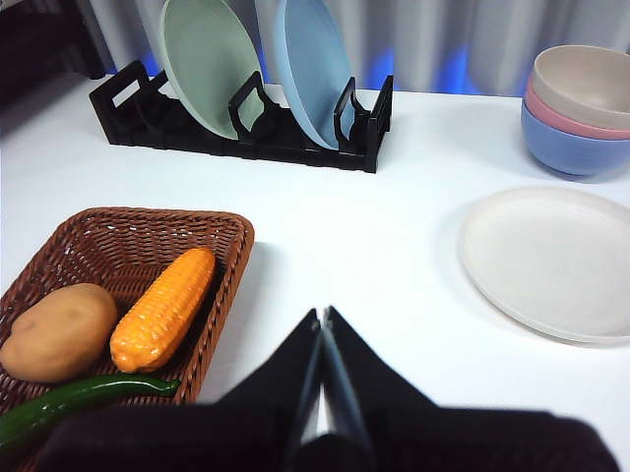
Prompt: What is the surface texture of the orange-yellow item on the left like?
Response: It is bumpy, with small kernels set close together in rows.

Prompt: Along the viewing direction, how far away is the point at (348, 444) (inches)? Format: JSON
Response: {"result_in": 3.5}

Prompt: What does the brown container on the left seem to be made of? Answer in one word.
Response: Wicker

Prompt: i need the depth for the basket at (118, 247)
Answer in inches. Format: JSON
Response: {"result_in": 17.6}

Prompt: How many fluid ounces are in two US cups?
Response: Two US cups are 16 US fluid ounces.

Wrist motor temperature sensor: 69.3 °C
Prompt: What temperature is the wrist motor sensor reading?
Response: The wrist motor sensor reads 69.3 °C.

Prompt: How far is the point at (75, 314) to the basket at (118, 247) (inches)? Format: JSON
Response: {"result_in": 4.5}

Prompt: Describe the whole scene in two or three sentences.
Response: A white table holds a brown basket with a potato, an ear of corn and a long green vegetable in it. Behind it, a black rack holds a green plate and a blue plate upright, and to the right there are a stack of bowls and a white plate. Dark gripper fingers reach in from the bottom of the view.

